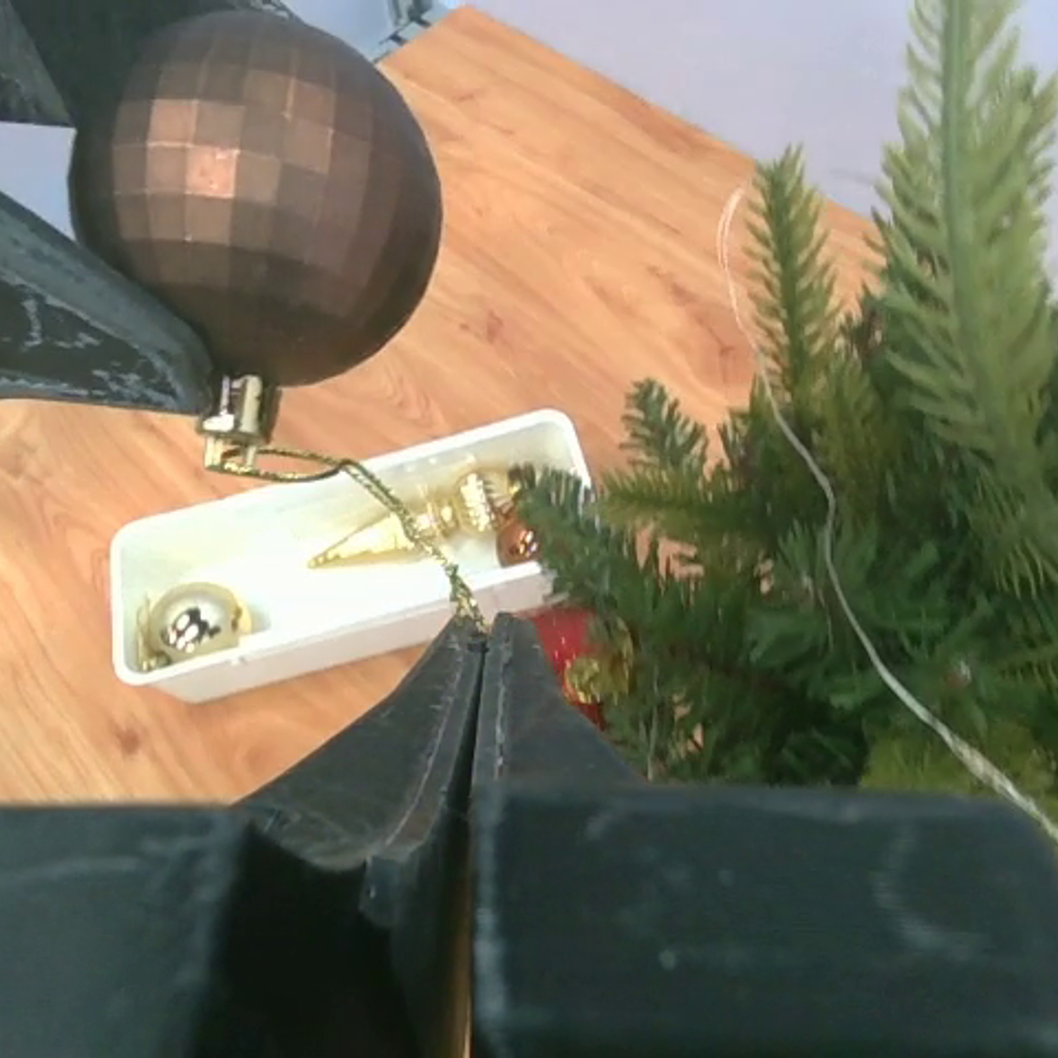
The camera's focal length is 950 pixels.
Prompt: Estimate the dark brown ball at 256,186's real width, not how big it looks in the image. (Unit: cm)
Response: 4.3 centimetres

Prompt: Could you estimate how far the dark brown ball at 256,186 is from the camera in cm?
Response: 10.6 centimetres

